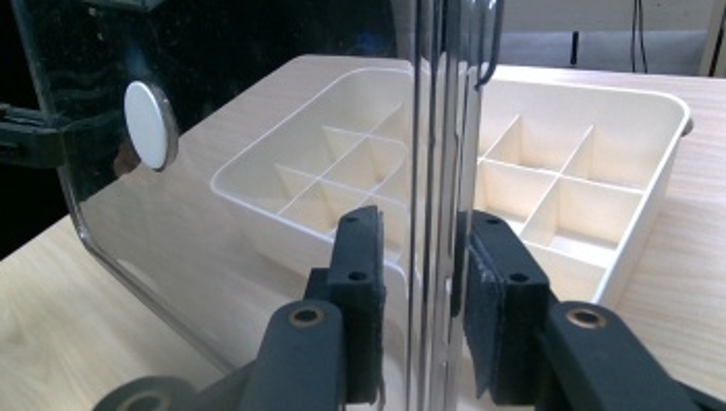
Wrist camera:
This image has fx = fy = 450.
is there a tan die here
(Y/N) N
